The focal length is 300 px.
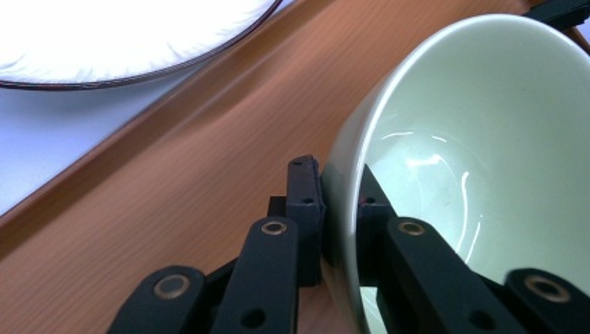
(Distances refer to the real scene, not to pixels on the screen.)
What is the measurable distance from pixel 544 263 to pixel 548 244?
0.036 ft

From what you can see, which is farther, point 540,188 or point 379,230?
point 540,188

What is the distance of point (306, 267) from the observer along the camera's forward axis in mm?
81

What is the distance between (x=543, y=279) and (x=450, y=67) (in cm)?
10.7

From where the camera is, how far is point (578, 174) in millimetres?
154

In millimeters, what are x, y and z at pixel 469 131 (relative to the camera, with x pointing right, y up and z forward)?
(102, 21, 176)

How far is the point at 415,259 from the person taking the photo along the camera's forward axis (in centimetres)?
6.3

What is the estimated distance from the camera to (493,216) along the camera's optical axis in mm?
180

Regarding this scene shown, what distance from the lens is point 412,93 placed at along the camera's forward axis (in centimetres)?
15.7

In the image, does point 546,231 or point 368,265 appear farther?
point 546,231

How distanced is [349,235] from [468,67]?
11.2cm

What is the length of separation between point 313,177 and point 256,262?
4.0cm

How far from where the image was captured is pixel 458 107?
16.8 cm

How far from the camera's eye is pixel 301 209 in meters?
0.08

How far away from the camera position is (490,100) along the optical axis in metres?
0.16

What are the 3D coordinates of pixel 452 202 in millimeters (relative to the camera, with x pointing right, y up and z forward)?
(95, -21, 182)
